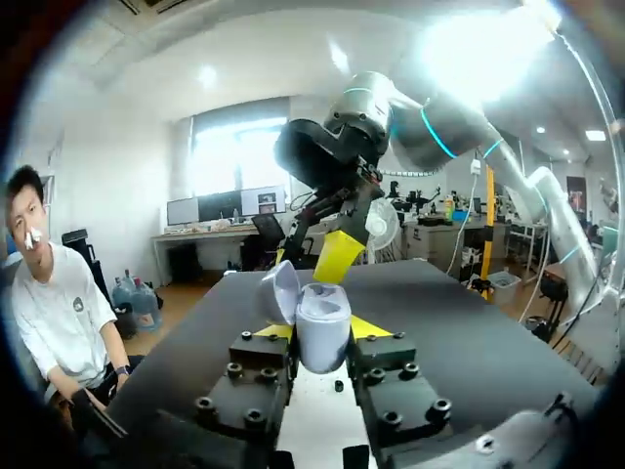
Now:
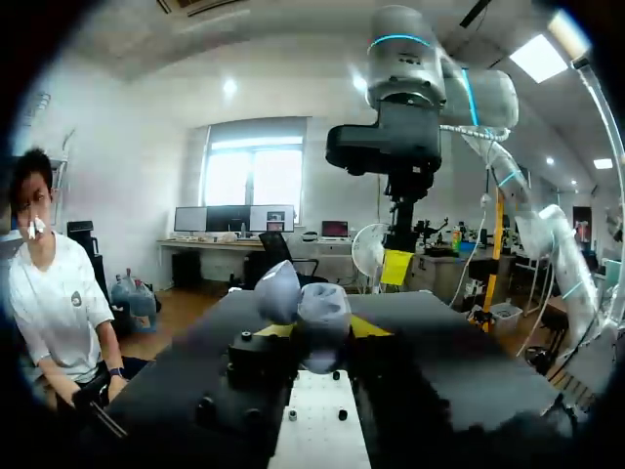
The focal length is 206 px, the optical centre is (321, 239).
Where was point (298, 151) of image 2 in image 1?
hidden
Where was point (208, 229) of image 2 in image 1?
[201, 219]
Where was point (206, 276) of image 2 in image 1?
[204, 266]
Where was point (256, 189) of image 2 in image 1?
[244, 173]
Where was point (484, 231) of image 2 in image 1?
[478, 199]
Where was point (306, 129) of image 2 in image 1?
[289, 109]
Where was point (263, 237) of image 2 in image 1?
[256, 221]
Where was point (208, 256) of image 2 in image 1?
[204, 246]
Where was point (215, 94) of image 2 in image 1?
[193, 85]
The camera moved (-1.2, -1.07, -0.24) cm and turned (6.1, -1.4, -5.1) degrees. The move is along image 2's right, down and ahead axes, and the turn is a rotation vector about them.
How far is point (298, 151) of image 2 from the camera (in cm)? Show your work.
Match in image 1: hidden, so can't triangulate
Depth: about 280.7 cm
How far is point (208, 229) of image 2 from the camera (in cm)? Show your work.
Match in image 1: (201, 219)
Lens distortion: too large to triangulate
Depth: about 246.2 cm
